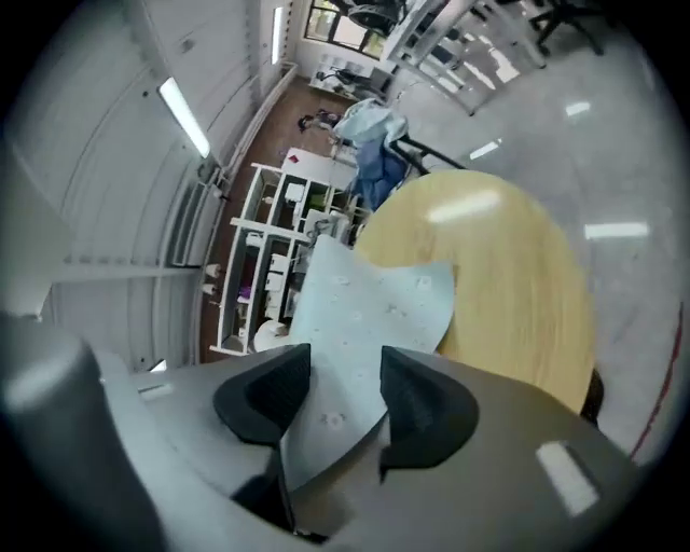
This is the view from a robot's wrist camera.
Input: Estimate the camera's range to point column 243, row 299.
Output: ~2.19 m
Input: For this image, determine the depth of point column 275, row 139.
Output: ~2.81 m
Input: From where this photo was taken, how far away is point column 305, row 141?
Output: ~2.98 m
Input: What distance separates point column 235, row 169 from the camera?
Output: ~2.43 m
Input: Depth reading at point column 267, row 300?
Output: ~2.27 m
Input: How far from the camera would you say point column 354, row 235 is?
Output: ~2.49 m
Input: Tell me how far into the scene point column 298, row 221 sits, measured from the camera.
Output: ~2.42 m
